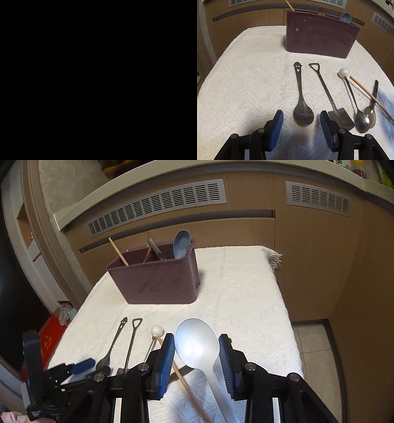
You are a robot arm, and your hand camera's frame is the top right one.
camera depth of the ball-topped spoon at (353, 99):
0.149m
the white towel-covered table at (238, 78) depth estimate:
0.164m
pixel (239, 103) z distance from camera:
0.129m
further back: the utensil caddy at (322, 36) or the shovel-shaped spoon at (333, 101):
the utensil caddy
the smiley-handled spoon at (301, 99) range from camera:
0.144m
